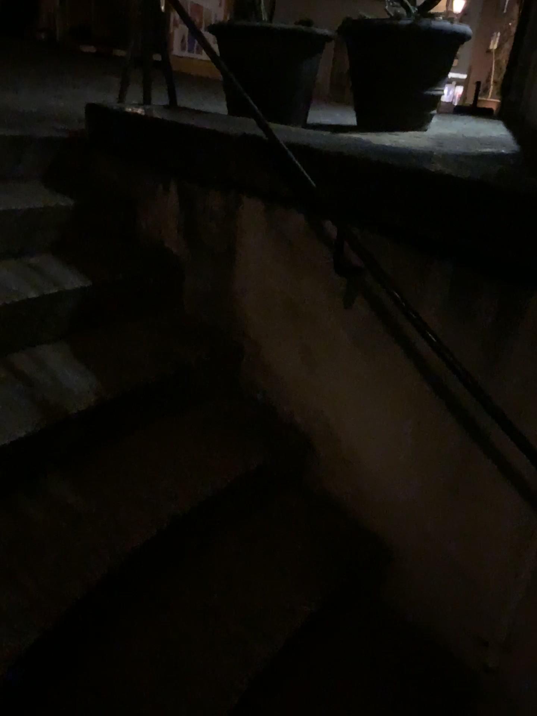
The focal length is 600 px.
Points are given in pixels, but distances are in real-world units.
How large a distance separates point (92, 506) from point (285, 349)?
0.70 m

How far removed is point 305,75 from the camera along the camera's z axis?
2342 millimetres

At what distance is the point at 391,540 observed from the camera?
1639mm

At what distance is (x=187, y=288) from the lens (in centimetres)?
207

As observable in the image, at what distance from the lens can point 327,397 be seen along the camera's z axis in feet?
5.55

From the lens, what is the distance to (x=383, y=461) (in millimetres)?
1598

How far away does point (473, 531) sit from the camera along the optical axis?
1.44 metres

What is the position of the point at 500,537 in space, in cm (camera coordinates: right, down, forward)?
(54, 43, 139)

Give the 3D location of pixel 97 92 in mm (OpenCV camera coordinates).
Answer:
(-1171, -1781, 4117)

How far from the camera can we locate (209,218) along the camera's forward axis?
191cm

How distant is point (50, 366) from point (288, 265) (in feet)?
2.34

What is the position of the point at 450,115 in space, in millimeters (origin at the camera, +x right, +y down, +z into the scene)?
(1037, -1336, 3383)

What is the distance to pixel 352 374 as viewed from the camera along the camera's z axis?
1604 mm

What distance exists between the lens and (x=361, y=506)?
1.70 metres
